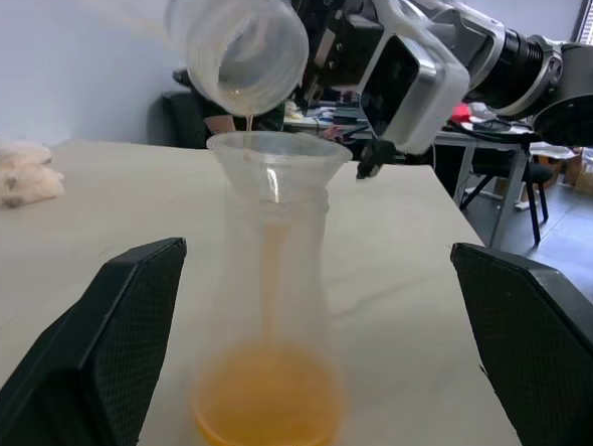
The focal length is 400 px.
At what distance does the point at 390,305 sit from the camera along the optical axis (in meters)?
0.33

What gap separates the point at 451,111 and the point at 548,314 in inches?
5.10

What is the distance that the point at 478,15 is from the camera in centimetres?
26.3

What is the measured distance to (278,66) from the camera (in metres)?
0.18

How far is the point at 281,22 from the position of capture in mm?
170

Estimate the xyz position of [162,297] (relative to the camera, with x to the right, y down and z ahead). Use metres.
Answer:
(-0.028, 0.015, 0.081)

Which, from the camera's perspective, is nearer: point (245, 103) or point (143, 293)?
point (143, 293)

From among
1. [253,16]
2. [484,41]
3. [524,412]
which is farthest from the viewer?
[484,41]

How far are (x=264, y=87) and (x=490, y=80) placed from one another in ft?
0.60

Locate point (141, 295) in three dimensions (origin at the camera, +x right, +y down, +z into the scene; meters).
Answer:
(-0.028, 0.013, 0.071)

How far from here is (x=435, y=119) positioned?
6.87 inches

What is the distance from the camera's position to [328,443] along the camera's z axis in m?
0.20

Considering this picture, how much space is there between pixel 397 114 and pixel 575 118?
19.9 cm

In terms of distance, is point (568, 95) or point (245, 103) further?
point (568, 95)

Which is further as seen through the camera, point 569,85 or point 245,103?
point 569,85

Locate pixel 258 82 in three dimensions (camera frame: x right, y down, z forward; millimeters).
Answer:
(-17, -63, 180)

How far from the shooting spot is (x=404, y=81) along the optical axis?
0.17 metres

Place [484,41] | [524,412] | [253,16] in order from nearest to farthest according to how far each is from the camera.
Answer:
[524,412], [253,16], [484,41]

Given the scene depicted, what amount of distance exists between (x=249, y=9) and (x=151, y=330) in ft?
0.48

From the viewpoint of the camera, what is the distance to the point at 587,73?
0.943ft

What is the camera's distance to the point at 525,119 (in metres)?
0.31
